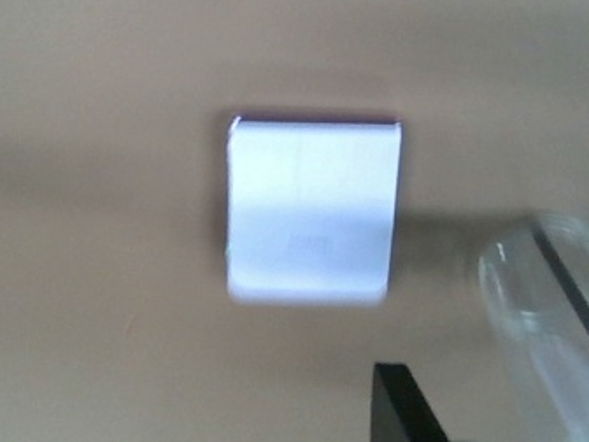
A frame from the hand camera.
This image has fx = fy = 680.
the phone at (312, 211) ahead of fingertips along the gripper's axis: 14.9 centimeters
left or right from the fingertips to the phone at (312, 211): right
